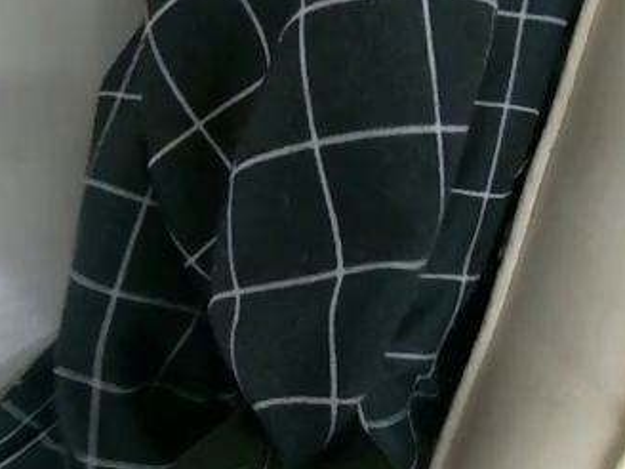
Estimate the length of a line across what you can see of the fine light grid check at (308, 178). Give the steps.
Real size ≈ 7.9 cm
Endpoints: (98, 98), (496, 251)
Size in pixels = √((496 − 98)² + (251 − 98)²) = 426 px
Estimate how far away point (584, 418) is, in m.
0.135
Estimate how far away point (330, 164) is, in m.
0.109
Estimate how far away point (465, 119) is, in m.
0.111
